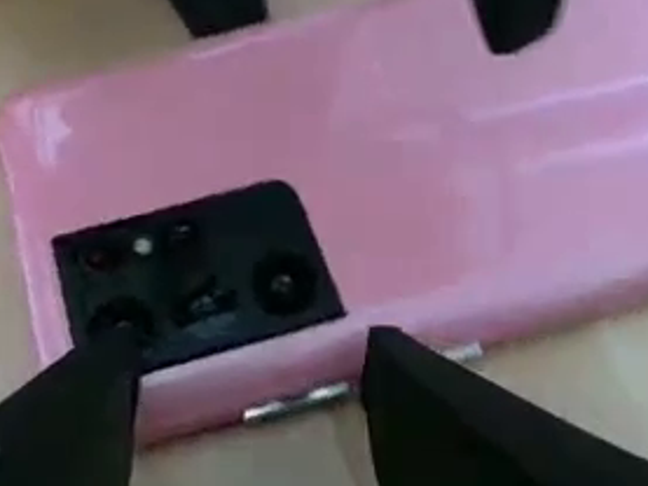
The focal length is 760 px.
(1) Tell me the distance from the camera to the spot at 567,71. Measure in m. Number only.
Solution: 0.134
(2) The spot at 359,155 — depth in m? Number only.
Solution: 0.122
(3) Report the point-to-point distance between the spot at 359,155 and the spot at 539,232. Measure in m. Number only.
Solution: 0.029
